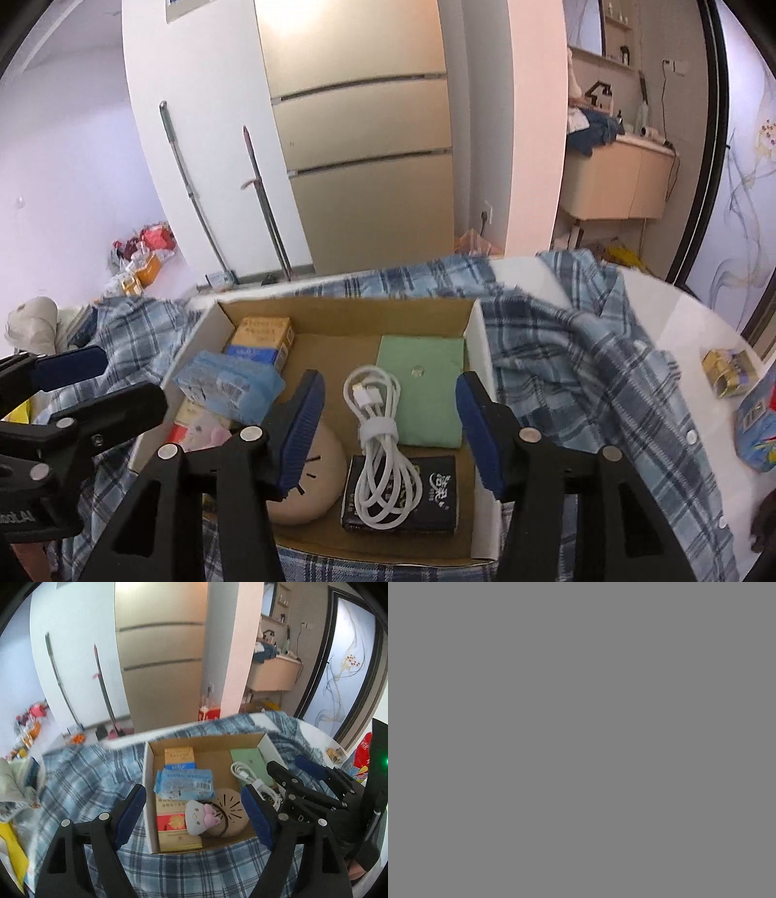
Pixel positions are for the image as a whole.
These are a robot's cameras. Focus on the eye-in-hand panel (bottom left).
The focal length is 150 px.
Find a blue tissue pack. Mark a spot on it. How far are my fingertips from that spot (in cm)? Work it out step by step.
Where the fingertips would meet: pixel (194, 784), depth ≈ 13.1 cm
Blue tissue pack: pixel (185, 785), depth ≈ 19.6 cm
Forward = object depth - fingertip depth = 19.6 - 13.1 = 6.5 cm
Right of the fingertips ≈ -1.1 cm
Down from the fingertips ≈ 1.8 cm
Straight-line distance = √(forward² + right² + down²) = √(6.5² + (-1.1)² + 1.8²) = 6.8 cm
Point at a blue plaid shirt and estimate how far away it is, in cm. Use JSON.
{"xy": [80, 783], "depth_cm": 20.5}
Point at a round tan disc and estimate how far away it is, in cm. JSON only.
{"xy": [230, 810], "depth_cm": 20.9}
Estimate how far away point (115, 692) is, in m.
1.248
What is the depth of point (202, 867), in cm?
15.8
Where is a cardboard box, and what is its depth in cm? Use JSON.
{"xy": [146, 777], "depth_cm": 21.6}
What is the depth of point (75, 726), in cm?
127.4
